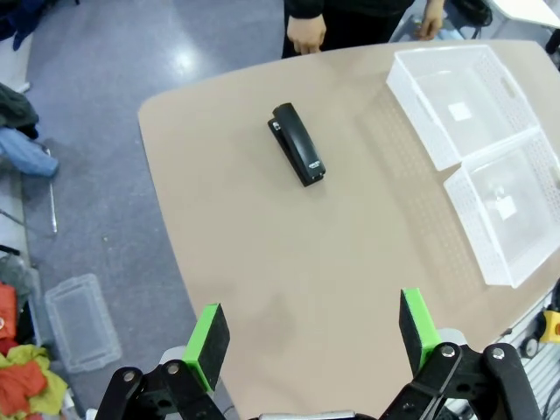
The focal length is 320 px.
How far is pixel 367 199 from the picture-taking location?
46.9 centimetres

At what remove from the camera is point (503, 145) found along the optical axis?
456 mm

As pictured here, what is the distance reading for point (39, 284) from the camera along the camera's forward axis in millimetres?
1162

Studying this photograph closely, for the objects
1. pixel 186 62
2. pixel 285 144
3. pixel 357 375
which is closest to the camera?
pixel 357 375

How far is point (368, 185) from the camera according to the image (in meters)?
0.475

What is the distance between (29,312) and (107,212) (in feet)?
1.973

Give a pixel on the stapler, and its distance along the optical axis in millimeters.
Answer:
(298, 144), 426 millimeters

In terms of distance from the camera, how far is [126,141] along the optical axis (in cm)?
142.8

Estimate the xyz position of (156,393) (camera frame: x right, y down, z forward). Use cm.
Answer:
(-4.1, 5.9, 8.8)

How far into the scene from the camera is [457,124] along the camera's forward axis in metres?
0.529

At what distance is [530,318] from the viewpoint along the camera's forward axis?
58.6 centimetres

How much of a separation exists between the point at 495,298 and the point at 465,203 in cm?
18.4

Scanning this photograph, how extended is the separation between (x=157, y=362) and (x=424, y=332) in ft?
4.434

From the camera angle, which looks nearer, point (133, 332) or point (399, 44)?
point (399, 44)

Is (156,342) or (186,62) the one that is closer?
(156,342)

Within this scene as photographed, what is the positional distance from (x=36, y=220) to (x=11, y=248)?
19.8 centimetres

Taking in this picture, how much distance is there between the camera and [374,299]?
17.00 inches

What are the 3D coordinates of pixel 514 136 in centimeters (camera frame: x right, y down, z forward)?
(42.4, -14.3, 45.7)
